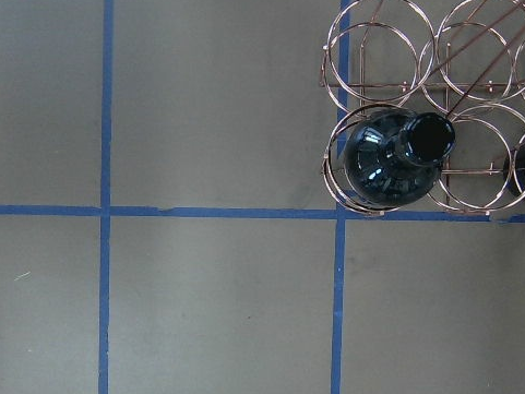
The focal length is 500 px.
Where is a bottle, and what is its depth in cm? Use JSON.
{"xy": [396, 151], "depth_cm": 29.4}
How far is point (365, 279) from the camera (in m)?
0.53
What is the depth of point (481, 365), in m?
0.53
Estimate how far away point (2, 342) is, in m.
0.53
